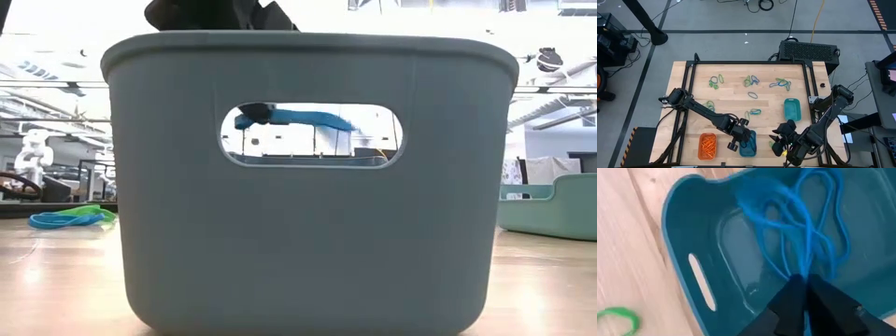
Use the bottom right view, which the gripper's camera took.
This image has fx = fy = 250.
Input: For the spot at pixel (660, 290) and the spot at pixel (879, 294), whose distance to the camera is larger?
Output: spot at pixel (660, 290)
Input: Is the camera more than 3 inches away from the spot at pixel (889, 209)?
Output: yes
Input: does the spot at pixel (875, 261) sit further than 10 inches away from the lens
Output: no
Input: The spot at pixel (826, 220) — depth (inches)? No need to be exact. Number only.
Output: 7
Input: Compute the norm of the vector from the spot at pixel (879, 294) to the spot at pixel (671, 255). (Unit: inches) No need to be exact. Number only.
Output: 4
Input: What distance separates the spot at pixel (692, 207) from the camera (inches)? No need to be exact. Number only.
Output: 6
